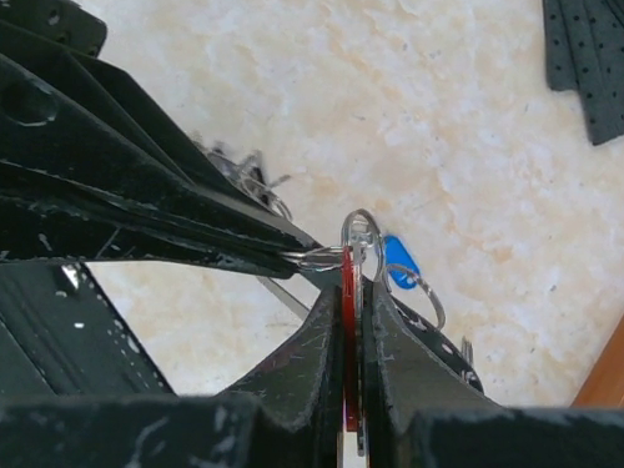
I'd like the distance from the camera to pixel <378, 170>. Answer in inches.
16.8

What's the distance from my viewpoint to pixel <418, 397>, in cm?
7.3

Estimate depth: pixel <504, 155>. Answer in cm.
43.6

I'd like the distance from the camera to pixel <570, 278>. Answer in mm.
450

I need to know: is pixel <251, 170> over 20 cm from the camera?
yes

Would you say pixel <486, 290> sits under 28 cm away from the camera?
no

